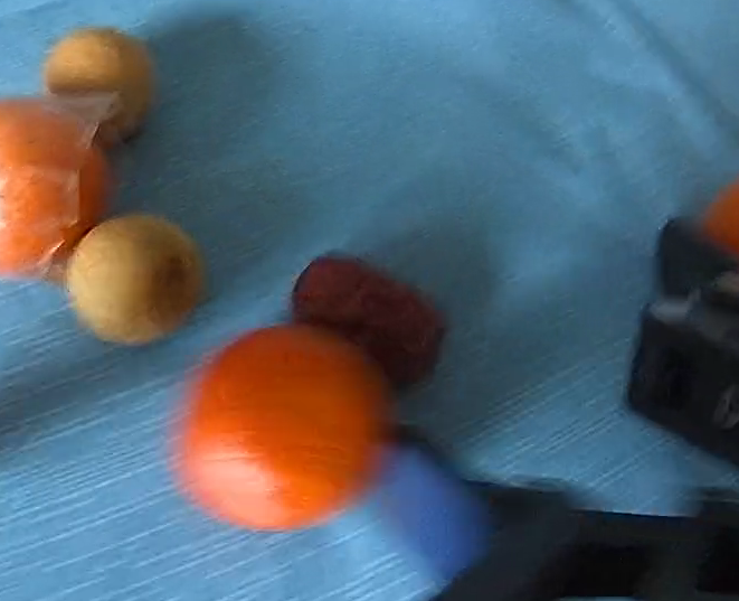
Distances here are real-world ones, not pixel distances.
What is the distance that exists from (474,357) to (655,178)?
75 mm

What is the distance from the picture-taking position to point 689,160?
0.214m

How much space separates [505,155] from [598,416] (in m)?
0.067

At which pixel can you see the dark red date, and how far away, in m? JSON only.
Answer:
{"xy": [375, 316], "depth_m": 0.163}

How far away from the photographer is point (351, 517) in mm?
157

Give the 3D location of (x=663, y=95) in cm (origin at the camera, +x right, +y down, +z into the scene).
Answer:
(8.6, -5.5, 22.2)

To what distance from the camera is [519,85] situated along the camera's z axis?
21.3 centimetres

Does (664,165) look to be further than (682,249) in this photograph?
Yes

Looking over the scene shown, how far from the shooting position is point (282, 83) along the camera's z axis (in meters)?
0.199

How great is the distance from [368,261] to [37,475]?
3.26 inches

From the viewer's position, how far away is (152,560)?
0.146 metres

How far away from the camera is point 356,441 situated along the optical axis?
14.1 cm

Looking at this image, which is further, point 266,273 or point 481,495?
point 266,273

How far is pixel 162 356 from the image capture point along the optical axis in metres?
0.164

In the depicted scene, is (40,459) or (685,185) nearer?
(40,459)

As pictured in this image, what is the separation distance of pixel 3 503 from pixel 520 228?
12.8cm

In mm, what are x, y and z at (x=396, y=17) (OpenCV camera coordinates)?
(9, -75, 215)

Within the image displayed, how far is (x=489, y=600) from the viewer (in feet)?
0.263
